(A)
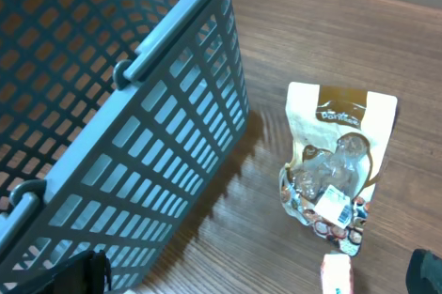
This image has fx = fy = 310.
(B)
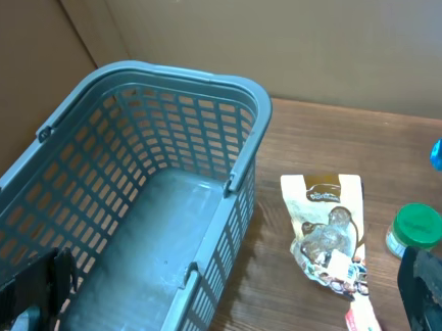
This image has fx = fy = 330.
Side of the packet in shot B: right.
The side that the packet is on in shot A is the right.
